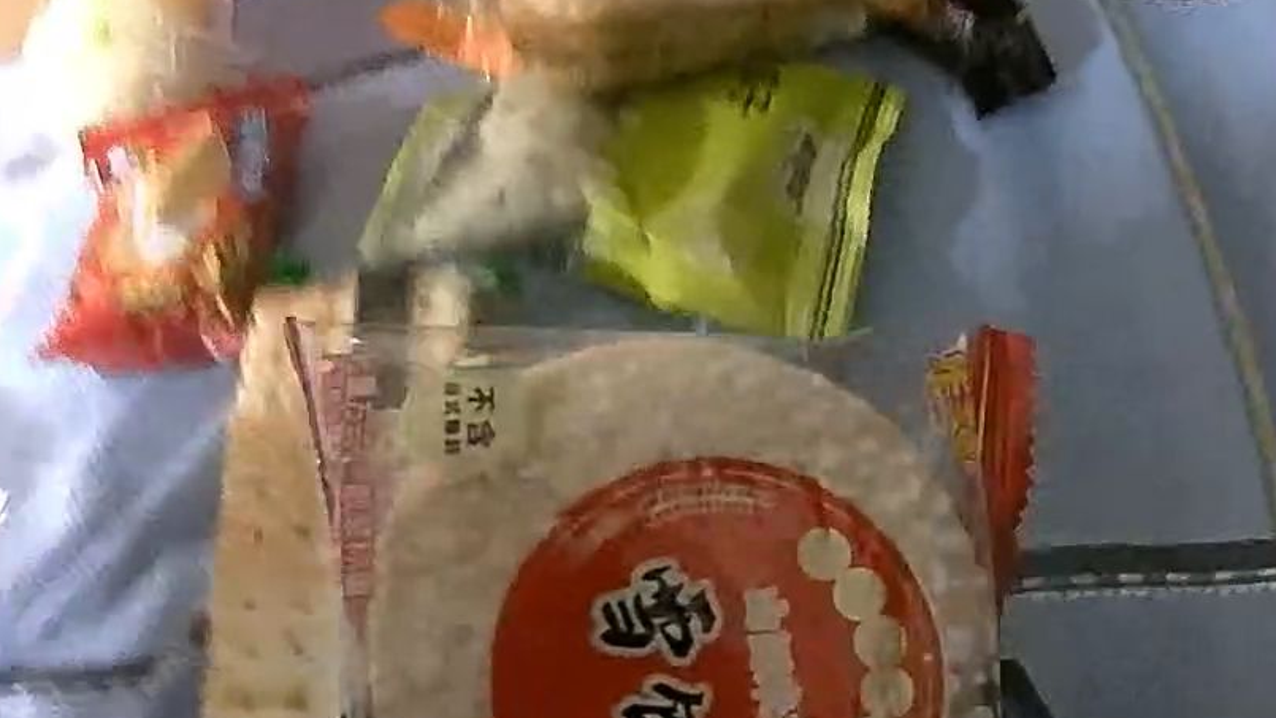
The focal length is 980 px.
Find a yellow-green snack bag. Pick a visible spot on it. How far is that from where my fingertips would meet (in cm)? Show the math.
Where the fingertips would meet: pixel (711, 697), depth ≈ 12.9 cm
Yellow-green snack bag: pixel (736, 202), depth ≈ 17.9 cm
Forward = object depth − fingertip depth = 17.9 − 12.9 = 5.0 cm
Right of the fingertips ≈ 0.5 cm
Down from the fingertips ≈ -7.8 cm
Straight-line distance = √(forward² + right² + down²) = √(5.0² + 0.5² + (-7.8)²) = 9.3 cm
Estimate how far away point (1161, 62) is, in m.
0.192
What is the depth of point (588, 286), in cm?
17.8
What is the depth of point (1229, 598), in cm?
13.8
